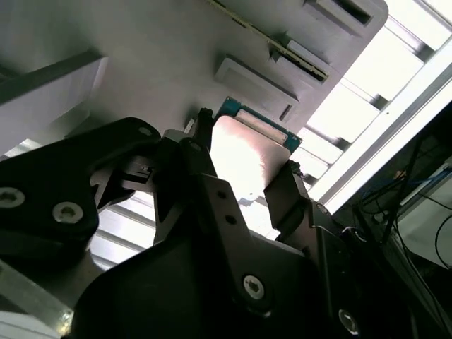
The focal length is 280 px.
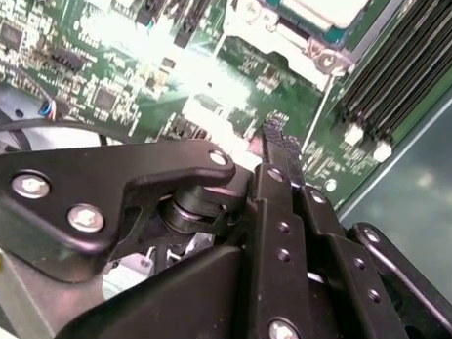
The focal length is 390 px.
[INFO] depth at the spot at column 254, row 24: 19.8 centimeters
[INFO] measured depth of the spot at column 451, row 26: 19.1 centimeters
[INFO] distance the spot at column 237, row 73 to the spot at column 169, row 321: 17.2 centimeters
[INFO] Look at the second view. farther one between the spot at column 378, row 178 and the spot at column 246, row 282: the spot at column 378, row 178
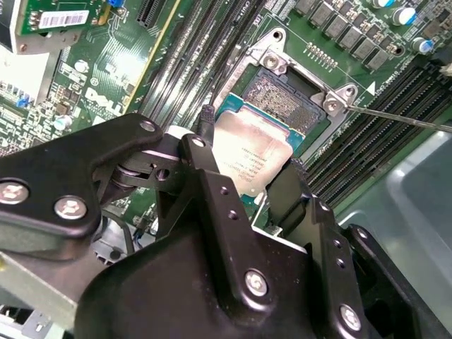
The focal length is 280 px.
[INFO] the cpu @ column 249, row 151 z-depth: 14.4 centimeters
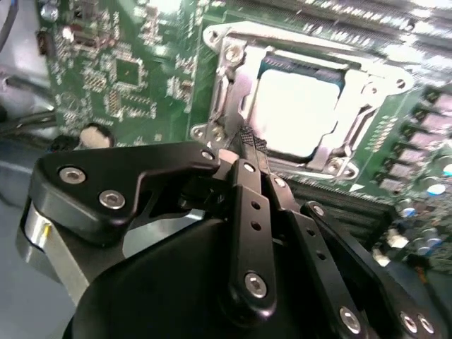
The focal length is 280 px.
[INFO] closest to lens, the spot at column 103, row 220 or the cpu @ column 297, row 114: the spot at column 103, row 220
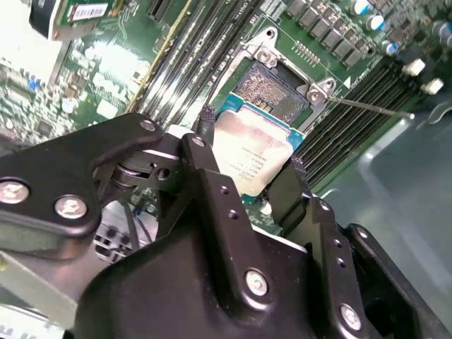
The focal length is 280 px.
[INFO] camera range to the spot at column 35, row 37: 18.2 centimeters
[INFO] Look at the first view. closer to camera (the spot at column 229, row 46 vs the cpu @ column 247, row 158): the cpu @ column 247, row 158
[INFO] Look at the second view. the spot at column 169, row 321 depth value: 6.4 centimeters
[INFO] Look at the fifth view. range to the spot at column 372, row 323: 9.0 centimeters
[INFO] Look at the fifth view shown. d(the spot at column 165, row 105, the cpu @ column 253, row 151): 9.6 centimeters
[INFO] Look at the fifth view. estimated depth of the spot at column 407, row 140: 20.1 centimeters
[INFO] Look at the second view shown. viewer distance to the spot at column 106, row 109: 23.4 centimeters
